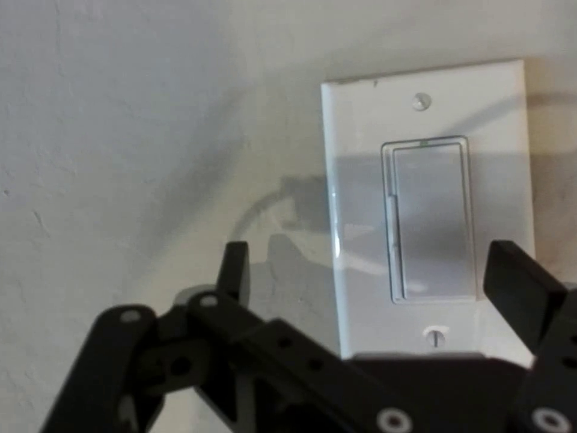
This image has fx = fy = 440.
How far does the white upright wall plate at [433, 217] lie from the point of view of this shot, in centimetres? 17.8cm
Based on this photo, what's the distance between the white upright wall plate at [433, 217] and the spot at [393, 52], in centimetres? 7.2cm
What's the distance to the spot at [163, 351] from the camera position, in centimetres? 11.0cm
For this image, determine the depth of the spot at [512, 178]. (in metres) 0.173m
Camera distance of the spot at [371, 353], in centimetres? 18.5cm
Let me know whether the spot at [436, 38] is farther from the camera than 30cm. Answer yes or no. no
